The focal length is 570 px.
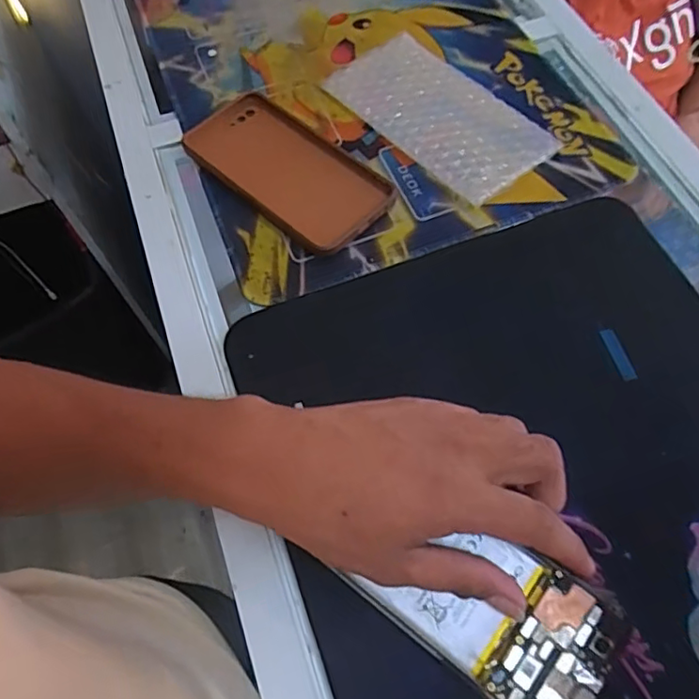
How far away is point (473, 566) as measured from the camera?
10.31 inches

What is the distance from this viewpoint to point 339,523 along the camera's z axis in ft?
0.807

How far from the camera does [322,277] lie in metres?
0.381

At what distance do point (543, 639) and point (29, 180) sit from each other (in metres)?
0.941

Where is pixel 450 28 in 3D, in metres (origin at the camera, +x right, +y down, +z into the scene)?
(0.086, -0.272, 0.482)

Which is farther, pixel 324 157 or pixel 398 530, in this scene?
pixel 324 157

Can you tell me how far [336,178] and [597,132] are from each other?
19.8cm

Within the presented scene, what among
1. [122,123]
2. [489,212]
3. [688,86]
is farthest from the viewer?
[688,86]

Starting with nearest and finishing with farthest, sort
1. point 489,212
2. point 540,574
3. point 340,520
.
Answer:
1. point 340,520
2. point 540,574
3. point 489,212

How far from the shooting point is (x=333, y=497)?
0.245 metres

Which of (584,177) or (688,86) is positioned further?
(688,86)

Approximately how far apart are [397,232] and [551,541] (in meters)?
0.221

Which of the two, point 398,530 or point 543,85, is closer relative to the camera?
point 398,530

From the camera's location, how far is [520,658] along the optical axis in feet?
0.880

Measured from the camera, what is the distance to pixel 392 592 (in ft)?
0.932

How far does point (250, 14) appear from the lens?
497mm

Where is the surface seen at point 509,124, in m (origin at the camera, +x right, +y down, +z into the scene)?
(0.120, -0.169, 0.427)

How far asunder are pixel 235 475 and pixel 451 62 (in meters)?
0.377

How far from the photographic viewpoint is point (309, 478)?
9.73 inches

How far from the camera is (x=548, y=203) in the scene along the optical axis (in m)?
0.410

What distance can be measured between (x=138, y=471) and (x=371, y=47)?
38.4cm

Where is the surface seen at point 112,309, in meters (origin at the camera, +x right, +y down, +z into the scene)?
(-0.468, -0.079, 1.122)

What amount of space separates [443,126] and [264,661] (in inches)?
14.54
